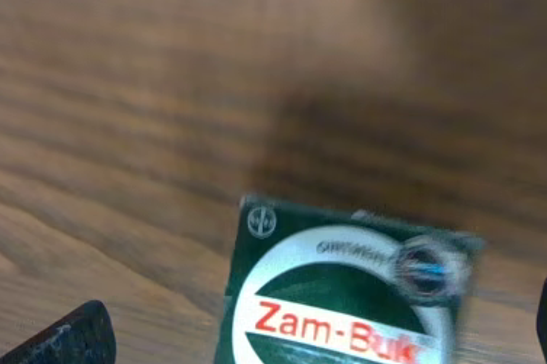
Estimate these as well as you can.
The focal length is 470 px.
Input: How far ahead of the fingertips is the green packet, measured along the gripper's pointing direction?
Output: Approx. 2.4 cm
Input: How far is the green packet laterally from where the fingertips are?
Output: Right: 0.9 cm
